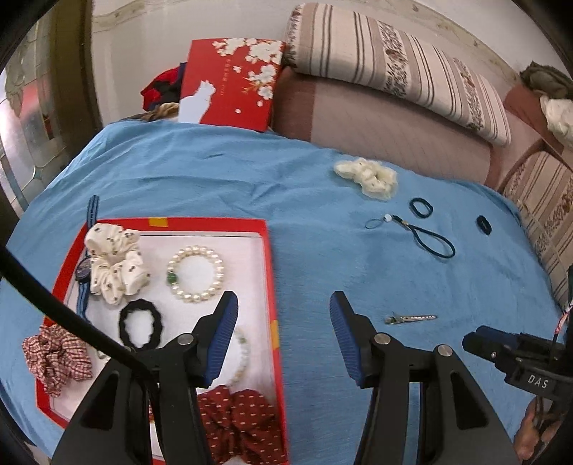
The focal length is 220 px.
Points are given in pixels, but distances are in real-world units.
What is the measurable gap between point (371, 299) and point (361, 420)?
136mm

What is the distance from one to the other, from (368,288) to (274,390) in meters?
0.155

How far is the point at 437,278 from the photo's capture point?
10.34 inches

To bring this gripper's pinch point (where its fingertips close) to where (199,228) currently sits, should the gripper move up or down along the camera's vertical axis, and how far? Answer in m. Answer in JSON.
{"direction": "up", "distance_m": 0.048}

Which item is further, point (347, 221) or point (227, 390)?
point (347, 221)

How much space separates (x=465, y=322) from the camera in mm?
216

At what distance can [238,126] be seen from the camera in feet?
1.502

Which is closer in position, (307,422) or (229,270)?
(307,422)

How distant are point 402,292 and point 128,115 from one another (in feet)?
3.983

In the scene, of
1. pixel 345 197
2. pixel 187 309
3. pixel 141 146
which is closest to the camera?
pixel 187 309

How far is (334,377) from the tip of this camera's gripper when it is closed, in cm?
11.2

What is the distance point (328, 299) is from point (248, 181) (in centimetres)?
22.2

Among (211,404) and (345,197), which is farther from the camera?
(345,197)

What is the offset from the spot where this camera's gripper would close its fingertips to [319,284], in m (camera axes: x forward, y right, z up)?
(0.108, 0.038, -0.016)

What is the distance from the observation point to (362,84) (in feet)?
1.364

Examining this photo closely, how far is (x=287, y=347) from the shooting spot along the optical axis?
189mm

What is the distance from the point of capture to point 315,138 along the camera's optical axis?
1.664 feet

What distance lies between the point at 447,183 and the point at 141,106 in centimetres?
122.3

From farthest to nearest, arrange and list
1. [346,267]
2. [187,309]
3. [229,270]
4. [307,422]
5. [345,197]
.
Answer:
[345,197]
[346,267]
[229,270]
[187,309]
[307,422]

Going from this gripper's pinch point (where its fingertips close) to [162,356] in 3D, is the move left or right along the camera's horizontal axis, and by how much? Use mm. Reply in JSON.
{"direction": "left", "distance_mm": 44}

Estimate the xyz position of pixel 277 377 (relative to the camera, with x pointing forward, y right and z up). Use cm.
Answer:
(15.0, -0.6, -11.0)

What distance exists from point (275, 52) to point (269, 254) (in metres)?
0.449

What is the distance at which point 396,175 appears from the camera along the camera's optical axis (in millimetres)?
374

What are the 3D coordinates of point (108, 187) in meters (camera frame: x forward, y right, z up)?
(0.307, -0.333, 0.097)

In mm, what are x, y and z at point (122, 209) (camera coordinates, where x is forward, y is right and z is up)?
(276, -257, 48)

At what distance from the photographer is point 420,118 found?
0.440 m

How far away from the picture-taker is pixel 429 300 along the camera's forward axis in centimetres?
23.8
